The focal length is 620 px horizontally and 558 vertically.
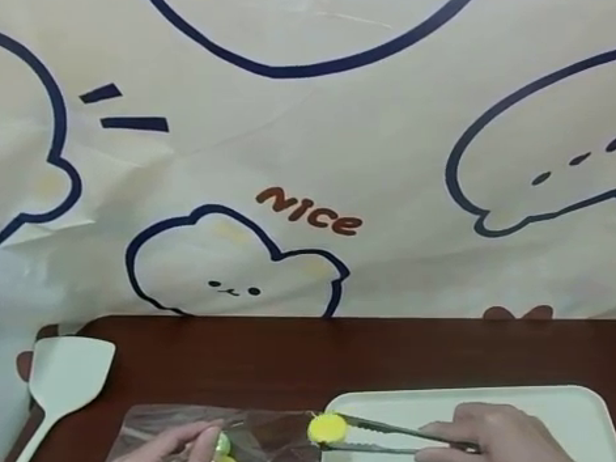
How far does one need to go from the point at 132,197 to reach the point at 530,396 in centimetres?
47.3

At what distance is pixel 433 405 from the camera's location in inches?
23.35

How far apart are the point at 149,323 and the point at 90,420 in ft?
0.540

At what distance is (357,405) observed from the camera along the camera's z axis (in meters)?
0.624

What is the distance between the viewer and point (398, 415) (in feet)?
1.910

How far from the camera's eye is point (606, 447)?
1.850ft

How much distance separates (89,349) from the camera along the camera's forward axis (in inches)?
28.36

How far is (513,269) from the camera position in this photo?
0.702 meters

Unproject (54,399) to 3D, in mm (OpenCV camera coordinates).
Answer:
(-271, 204, 698)

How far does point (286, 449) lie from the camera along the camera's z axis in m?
0.621

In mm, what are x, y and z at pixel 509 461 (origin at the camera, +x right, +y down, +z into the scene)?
(158, 201, 455)

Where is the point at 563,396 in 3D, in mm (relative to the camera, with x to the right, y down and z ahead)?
(267, 191, 610)

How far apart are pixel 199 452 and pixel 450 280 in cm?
34.9

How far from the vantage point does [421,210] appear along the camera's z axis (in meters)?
0.603

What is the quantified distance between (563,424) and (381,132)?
36.8 cm

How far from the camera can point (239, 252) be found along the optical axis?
678 millimetres
